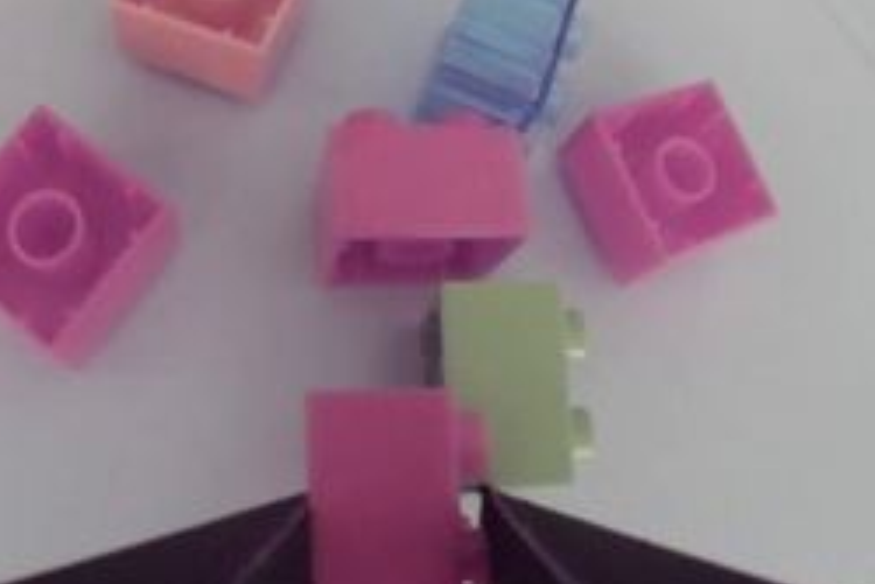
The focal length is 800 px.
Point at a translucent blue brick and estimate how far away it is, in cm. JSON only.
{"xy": [519, 29], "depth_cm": 13.6}
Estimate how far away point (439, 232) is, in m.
0.123
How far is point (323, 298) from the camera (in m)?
0.147
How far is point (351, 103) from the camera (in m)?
0.157
